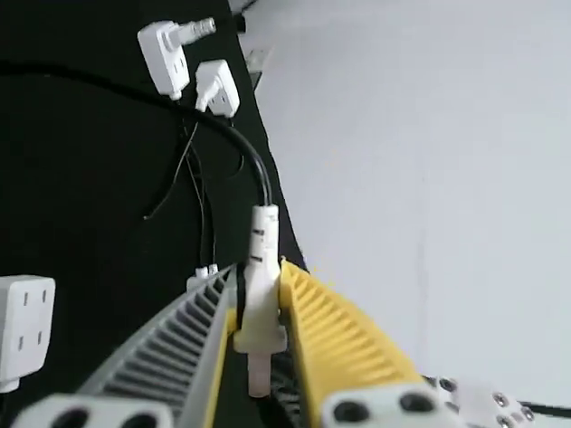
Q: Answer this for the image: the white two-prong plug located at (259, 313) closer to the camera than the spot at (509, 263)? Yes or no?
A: Yes
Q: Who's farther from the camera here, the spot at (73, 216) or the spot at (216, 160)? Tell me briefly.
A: The spot at (216, 160) sits farther back.
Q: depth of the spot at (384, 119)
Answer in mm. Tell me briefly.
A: About 957 millimetres.
